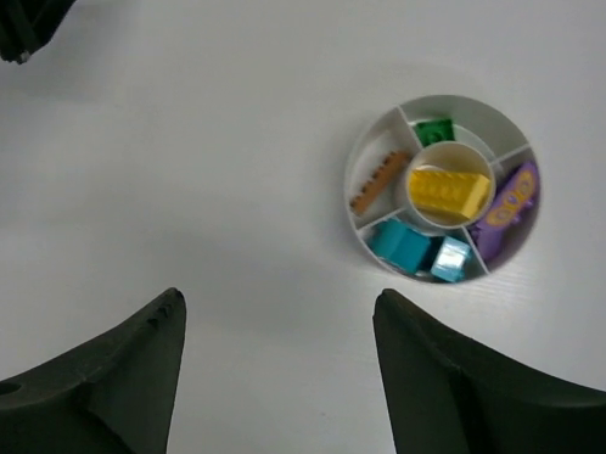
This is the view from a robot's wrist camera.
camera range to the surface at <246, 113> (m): 0.473
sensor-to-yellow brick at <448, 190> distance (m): 0.359
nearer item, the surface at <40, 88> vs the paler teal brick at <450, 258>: paler teal brick at <450, 258>
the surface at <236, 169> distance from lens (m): 0.471
